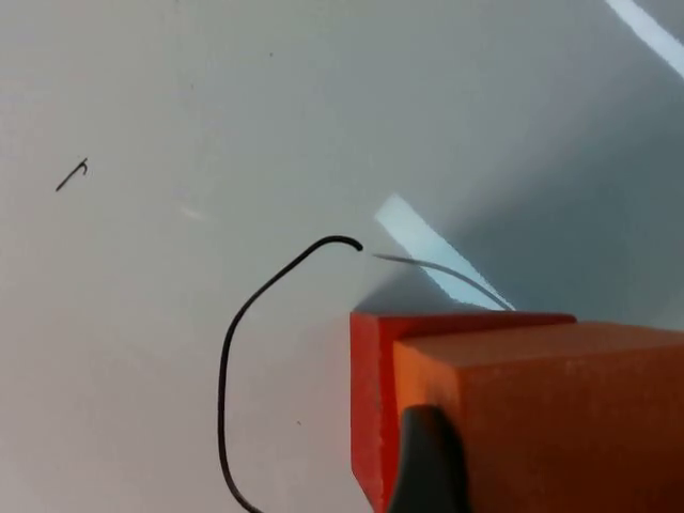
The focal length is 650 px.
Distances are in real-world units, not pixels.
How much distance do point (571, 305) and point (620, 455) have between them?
112 mm

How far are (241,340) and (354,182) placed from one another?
62mm

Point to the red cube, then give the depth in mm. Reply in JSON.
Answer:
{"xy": [373, 406], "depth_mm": 170}

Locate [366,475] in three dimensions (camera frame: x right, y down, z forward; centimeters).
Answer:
(0.5, 5.6, 18.0)

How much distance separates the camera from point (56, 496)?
0.198m

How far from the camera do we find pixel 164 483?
202 mm

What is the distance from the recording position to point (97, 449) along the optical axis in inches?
7.87

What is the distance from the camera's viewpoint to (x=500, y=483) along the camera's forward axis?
0.110 metres

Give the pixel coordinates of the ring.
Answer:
(223,364)

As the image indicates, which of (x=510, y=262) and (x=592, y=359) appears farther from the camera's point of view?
(x=510, y=262)

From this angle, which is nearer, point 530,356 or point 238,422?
point 530,356

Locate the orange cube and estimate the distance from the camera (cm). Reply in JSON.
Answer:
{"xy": [556, 406], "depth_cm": 11.2}

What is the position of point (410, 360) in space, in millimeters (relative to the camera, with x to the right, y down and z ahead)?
(14, 20, 142)

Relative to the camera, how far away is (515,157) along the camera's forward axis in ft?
0.723

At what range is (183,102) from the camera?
8.20 inches

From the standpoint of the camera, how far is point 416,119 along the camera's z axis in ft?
0.712

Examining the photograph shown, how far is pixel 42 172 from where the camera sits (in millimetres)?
202

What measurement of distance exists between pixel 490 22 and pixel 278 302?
11.8cm

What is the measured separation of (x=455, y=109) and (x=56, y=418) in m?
0.159

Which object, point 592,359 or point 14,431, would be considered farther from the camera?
point 14,431
